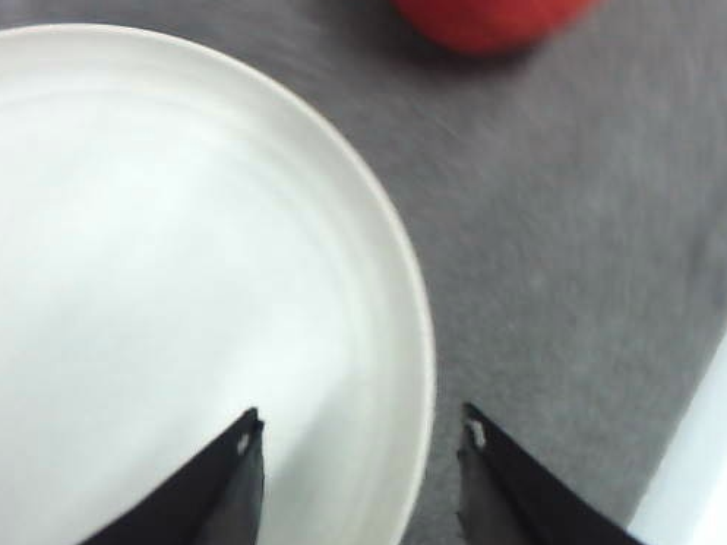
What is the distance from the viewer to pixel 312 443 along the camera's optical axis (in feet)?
0.637

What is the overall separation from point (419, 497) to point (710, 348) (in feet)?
0.341

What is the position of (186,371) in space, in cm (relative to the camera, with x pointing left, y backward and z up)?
(5.2, -19.7, -2.9)

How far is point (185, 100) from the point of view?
22.4 centimetres

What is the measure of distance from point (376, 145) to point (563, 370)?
0.095m

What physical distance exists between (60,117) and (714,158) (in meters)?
0.220

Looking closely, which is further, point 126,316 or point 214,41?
point 214,41

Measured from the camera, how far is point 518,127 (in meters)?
0.229

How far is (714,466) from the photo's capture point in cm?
20.3

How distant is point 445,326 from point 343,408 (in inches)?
1.63

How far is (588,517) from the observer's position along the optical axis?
0.087 meters

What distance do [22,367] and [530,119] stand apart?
181 millimetres

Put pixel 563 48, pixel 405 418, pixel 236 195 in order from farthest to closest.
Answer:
pixel 563 48 → pixel 236 195 → pixel 405 418

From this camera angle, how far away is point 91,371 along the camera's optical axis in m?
0.197

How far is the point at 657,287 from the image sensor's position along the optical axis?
0.216 metres

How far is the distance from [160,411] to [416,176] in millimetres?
110

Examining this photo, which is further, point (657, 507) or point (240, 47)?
point (240, 47)

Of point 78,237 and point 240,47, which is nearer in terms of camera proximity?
point 78,237

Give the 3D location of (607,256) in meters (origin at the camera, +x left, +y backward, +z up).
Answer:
(-0.080, -0.218, 0.005)

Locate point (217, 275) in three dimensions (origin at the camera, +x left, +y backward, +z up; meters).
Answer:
(0.046, -0.208, -0.001)

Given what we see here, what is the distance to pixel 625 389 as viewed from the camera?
0.208 meters

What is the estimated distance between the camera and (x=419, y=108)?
0.229 meters

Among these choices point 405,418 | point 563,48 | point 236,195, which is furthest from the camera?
point 563,48
